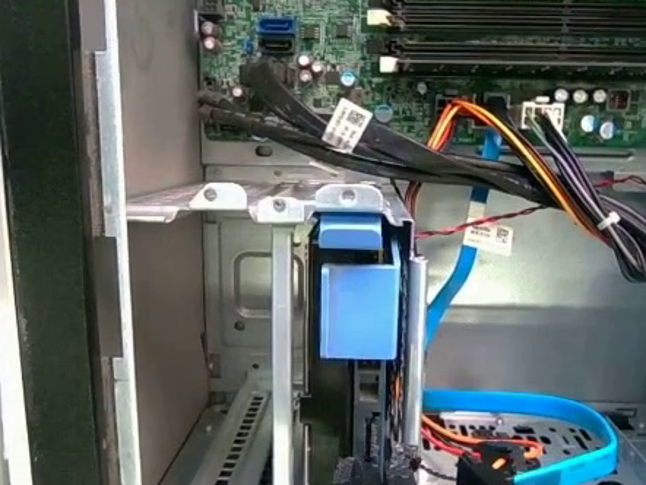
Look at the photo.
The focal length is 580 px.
- Distance of the point at (x=157, y=421) from the lens? Use m.
- about 0.23 meters
- Estimate how far the point at (x=157, y=421) lies from the drive cage seen at (x=255, y=208) in the physical scene. Use m.
- about 0.12 meters
- depth check: the drive cage seen at (x=255, y=208) beyond the point at (x=322, y=129)? Return a boolean.
- false
